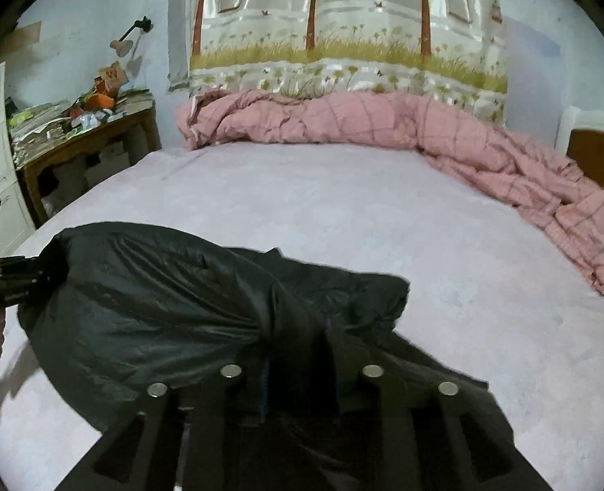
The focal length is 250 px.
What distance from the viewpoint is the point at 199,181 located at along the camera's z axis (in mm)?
562

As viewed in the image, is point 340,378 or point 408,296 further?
point 408,296

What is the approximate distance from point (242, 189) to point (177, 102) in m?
1.16

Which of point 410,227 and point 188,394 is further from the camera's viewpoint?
point 410,227

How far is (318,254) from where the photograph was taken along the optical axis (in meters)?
0.33

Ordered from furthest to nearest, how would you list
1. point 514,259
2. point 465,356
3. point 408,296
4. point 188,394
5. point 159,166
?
point 159,166, point 514,259, point 408,296, point 465,356, point 188,394

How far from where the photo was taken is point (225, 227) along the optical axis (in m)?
0.39

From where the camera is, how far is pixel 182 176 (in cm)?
61.0

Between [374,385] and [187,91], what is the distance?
5.133 ft

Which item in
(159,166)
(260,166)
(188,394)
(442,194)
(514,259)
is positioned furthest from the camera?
(159,166)

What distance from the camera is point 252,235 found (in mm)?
373

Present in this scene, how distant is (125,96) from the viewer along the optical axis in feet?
3.26

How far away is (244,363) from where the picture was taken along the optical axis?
0.08 m

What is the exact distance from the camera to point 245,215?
16.61 inches

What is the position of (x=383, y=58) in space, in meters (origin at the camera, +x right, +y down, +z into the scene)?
(0.316, -0.740, 0.736)

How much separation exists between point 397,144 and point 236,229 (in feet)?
2.11

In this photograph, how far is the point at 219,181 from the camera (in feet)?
1.82

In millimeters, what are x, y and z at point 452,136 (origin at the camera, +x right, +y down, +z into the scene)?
(449, -334, 599)

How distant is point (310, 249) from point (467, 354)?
0.24 m

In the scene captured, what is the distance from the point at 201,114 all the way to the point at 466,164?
0.91 m

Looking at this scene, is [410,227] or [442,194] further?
[442,194]

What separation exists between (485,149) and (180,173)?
0.86 m

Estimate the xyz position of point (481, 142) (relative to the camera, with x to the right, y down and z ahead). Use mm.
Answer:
(510, -305, 533)
